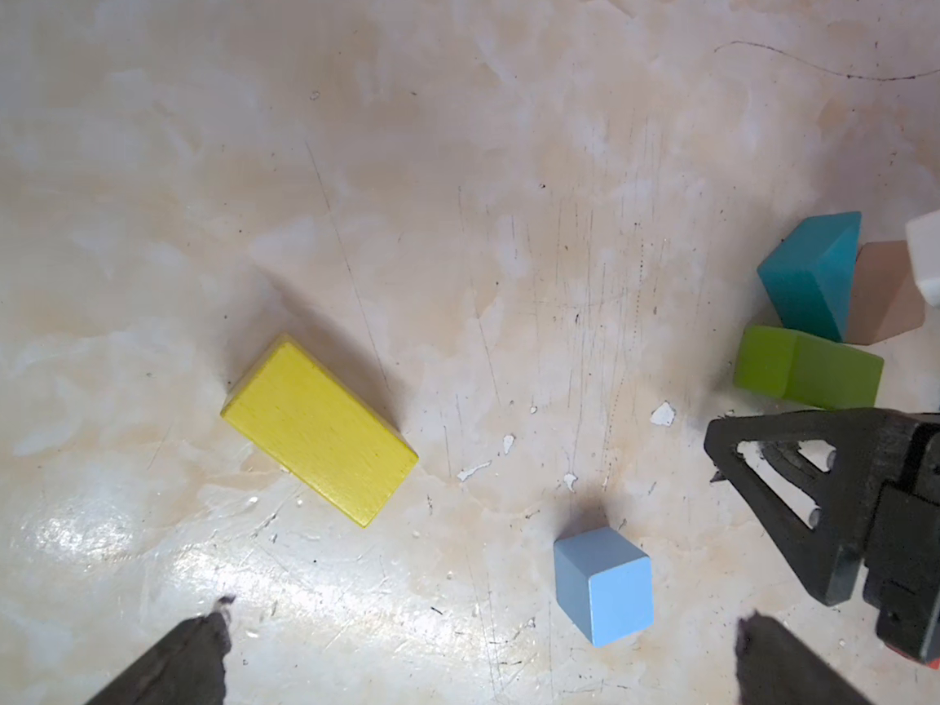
Question: To drag a cursor across this photo from the yellow rectangular wooden brick seen at [293, 411] to the green block seen at [799, 367], which way would you move the mouse, right or left?
A: left
B: right
Answer: B

Question: Dragging a cursor across the photo from the left edge to the right edge, which would it pass first, the green block seen at [799, 367] or the yellow rectangular wooden brick seen at [293, 411]?
A: the green block
B: the yellow rectangular wooden brick
Answer: B

